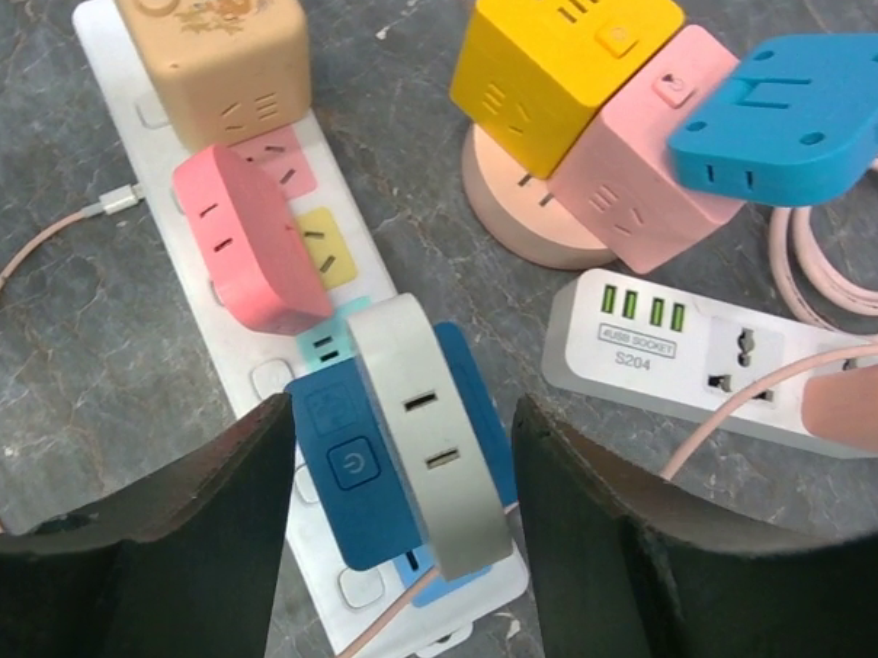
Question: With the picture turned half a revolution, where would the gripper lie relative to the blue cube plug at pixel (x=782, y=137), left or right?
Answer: right

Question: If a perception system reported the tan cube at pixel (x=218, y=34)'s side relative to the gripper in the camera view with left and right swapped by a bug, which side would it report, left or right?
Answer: right

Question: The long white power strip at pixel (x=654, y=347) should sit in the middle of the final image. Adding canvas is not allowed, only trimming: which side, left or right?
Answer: left

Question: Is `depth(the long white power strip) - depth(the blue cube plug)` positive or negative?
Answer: positive

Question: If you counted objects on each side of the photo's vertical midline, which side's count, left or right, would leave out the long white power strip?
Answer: left

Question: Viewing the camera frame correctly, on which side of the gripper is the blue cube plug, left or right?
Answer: right

